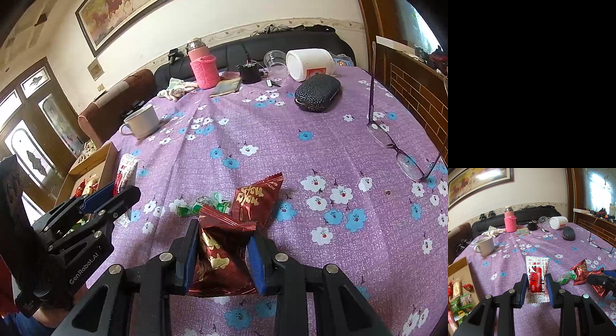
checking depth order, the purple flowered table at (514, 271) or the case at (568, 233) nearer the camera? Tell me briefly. It's the purple flowered table.
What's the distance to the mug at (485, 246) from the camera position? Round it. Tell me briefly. Its depth is about 28 centimetres.
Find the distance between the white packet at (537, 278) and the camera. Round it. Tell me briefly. Estimated at 11 centimetres.
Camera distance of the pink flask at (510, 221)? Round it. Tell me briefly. Maybe 49 centimetres.
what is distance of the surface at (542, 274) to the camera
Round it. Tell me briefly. The surface at (542, 274) sits about 11 centimetres away.
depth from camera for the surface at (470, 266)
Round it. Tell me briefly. 25 centimetres from the camera.
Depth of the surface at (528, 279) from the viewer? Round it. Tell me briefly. I'd estimate 11 centimetres.
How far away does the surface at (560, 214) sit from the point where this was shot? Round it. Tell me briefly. 145 centimetres from the camera.
